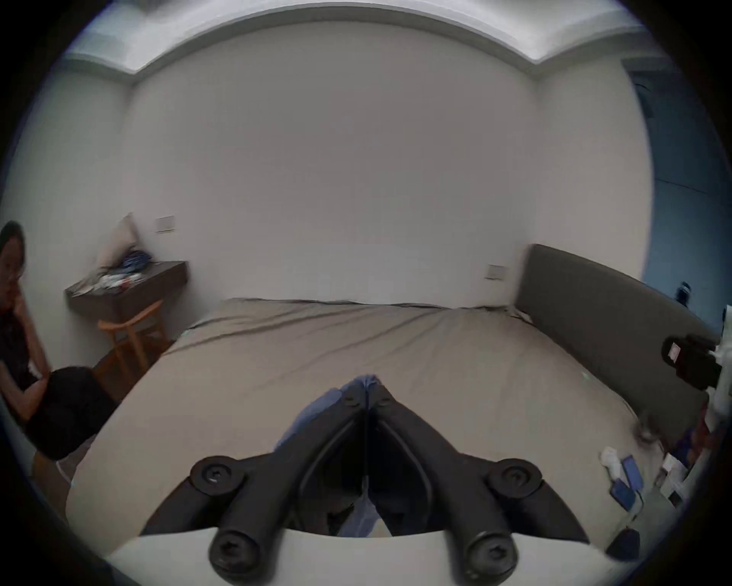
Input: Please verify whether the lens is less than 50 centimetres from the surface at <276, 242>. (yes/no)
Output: no
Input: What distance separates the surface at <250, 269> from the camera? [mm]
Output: about 1128 millimetres
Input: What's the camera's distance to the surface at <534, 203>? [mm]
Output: about 1098 millimetres
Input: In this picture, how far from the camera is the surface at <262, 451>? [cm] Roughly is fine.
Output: about 39 centimetres
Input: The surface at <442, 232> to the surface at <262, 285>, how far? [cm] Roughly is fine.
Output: about 108 centimetres
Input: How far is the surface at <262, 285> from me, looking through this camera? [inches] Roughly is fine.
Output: about 46 inches
